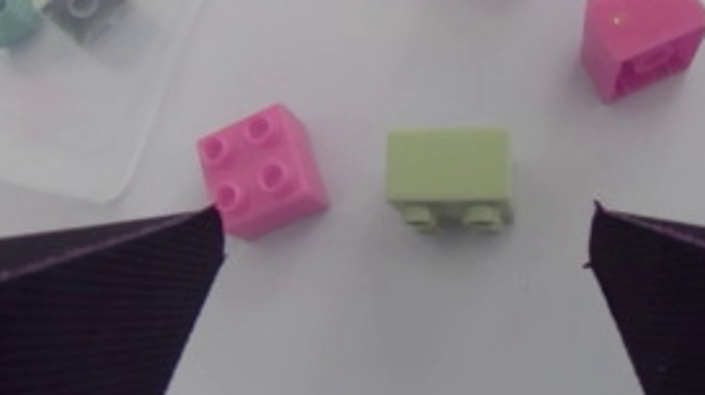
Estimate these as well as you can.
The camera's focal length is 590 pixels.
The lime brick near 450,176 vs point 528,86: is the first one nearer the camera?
yes
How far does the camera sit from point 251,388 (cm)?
17.9 cm
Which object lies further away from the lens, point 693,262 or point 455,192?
point 455,192
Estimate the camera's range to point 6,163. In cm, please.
22.9 cm
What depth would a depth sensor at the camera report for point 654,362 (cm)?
8.1 cm
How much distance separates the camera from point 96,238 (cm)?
7.5 cm
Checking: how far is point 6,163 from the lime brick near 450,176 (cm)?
19.8 cm
